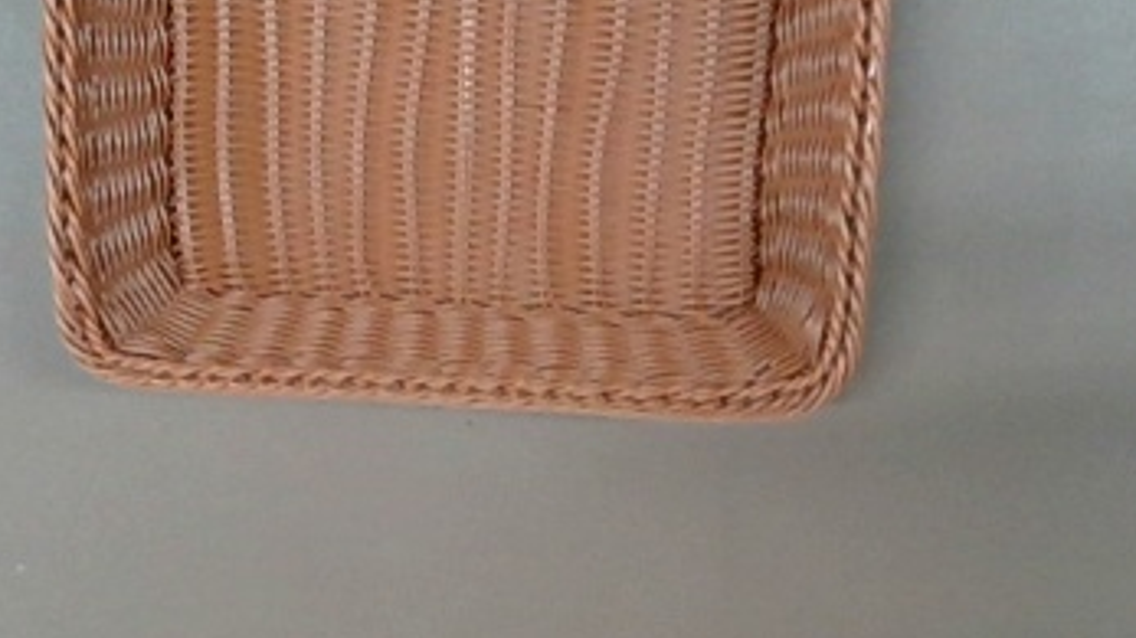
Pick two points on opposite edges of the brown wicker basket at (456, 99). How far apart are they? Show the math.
True size ~ 34.5 cm
Edge pixels: (46, 88), (880, 120)
Size in pixels = sqrt((880 - 46)**2 + (120 - 88)**2) = 835 px
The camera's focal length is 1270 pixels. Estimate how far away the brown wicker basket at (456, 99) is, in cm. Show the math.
Distance = focal length * true size / size in pixels = 1270 * 34.5 / 835 = 52.5 cm
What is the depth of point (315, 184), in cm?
58.6
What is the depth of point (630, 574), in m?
0.618
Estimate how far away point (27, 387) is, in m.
0.613
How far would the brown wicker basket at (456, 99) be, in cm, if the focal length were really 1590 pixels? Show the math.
Distance = focal length * true size / size in pixels = 1590 * 34.5 / 835 = 65.7 cm
